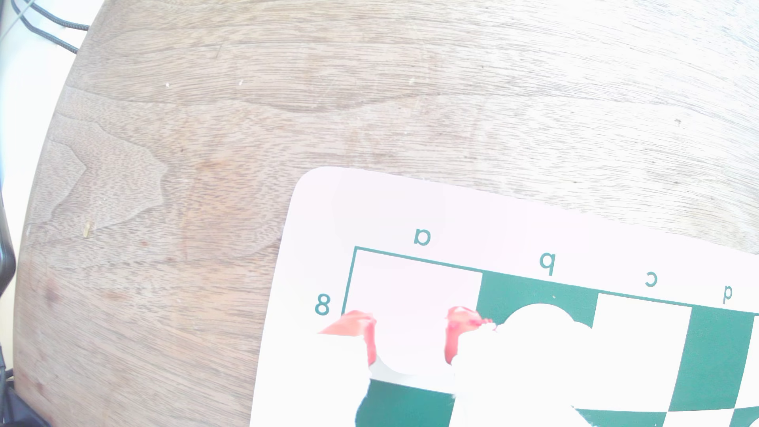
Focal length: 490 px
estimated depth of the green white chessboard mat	13.4 cm
